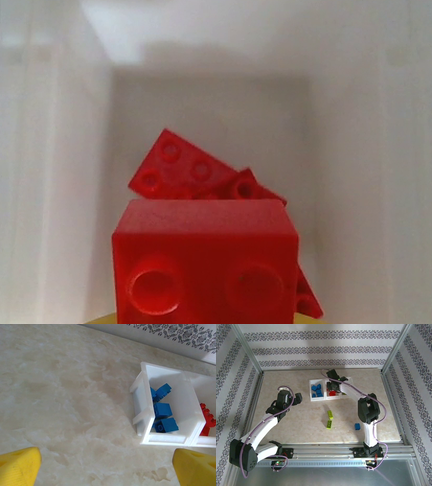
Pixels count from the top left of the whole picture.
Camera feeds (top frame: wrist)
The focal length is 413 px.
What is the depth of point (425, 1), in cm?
12.9
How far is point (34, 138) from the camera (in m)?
0.126
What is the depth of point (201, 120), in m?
0.204
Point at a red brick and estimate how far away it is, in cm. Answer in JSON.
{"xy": [205, 282], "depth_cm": 6.7}
